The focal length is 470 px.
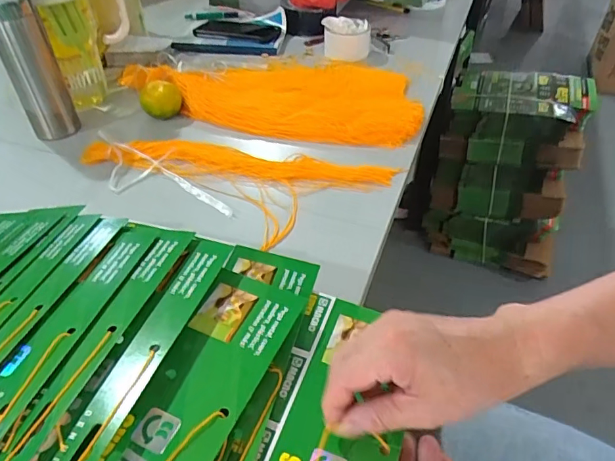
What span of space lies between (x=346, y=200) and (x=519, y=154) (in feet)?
2.845

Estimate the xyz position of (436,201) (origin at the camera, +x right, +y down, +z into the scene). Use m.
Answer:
(0.403, -0.091, 1.470)

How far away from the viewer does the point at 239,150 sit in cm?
65.6

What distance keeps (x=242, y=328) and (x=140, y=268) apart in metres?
0.097

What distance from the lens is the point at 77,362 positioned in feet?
1.041

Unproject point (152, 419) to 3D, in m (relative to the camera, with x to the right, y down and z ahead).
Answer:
(-0.101, 0.123, 0.306)

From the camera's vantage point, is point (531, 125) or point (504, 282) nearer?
point (531, 125)

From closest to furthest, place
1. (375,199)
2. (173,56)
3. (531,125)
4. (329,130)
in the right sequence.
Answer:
1. (375,199)
2. (329,130)
3. (173,56)
4. (531,125)

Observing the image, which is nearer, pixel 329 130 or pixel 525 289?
pixel 329 130

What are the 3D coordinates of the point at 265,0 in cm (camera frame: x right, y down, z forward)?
(-9.1, -50.4, 103.2)

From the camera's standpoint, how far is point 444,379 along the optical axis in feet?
0.903

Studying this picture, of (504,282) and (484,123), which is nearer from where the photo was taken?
(484,123)

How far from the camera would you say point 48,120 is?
0.653 m

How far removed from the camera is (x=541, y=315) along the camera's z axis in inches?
11.87

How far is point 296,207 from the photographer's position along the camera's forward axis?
0.548 m

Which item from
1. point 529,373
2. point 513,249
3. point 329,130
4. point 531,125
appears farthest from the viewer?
point 513,249

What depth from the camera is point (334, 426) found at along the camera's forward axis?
306 mm

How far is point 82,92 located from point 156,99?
13.0 centimetres

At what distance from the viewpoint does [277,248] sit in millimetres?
508

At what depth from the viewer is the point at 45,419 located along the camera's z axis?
0.951 ft

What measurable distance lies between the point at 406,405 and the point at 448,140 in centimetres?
109.1

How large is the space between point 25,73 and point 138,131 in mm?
152

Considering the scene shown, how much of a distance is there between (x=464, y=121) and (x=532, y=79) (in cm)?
22.8
